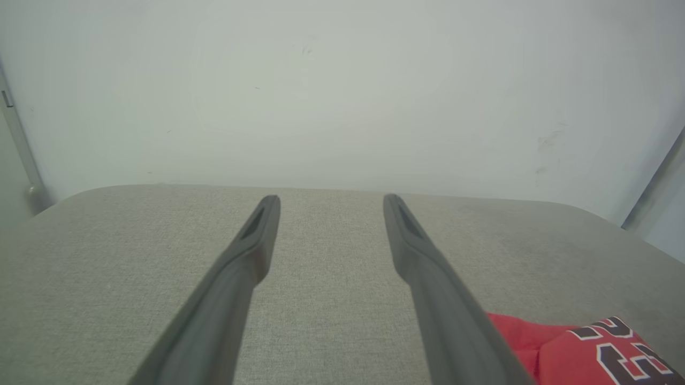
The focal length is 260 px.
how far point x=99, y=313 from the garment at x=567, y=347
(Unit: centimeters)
40.8 cm
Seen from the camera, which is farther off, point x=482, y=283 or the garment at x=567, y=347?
point x=482, y=283
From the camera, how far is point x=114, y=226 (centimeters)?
33.6 cm
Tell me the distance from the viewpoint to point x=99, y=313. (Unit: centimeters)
22.3 cm
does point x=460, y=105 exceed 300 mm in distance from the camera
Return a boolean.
true
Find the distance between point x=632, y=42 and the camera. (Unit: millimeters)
671 mm
